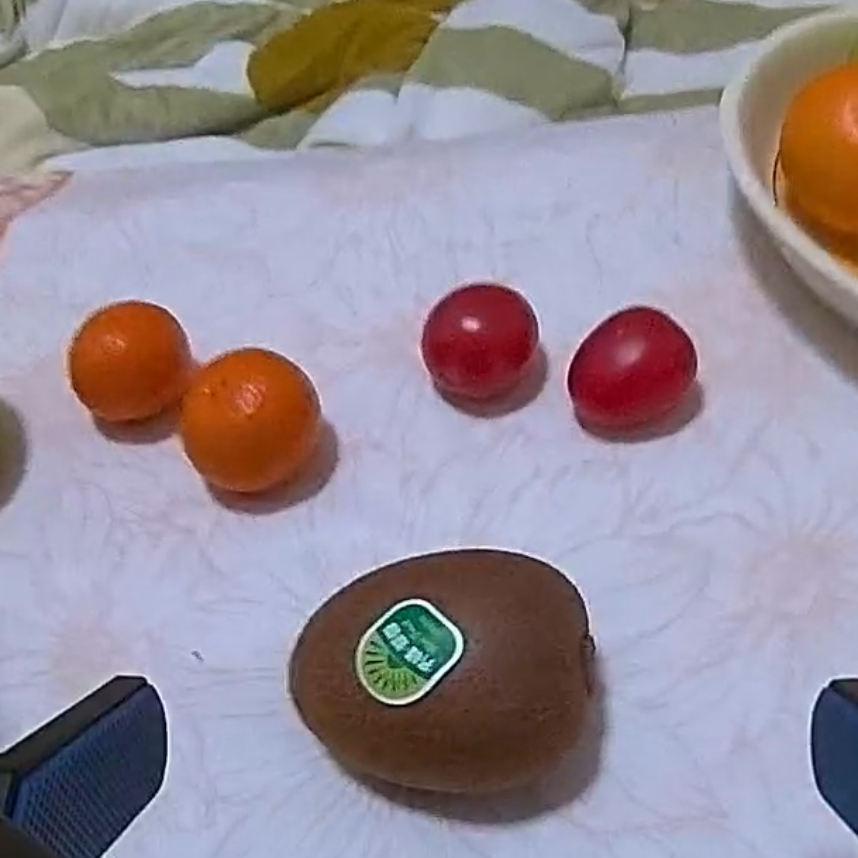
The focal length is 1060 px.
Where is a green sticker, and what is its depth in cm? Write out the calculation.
Pixel: (414, 644)
Edge pixels: (367, 692), (444, 616)
Apparent span = sqrt((444 - 367)^2 + (692 - 616)^2) = 108 px
Real span ≈ 2.1 cm
Depth = focal length * real span / apparent span = 1060 * 2.1 / 108 = 20.6 cm
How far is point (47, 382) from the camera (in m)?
0.31
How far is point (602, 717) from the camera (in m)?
0.23
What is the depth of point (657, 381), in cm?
26.7
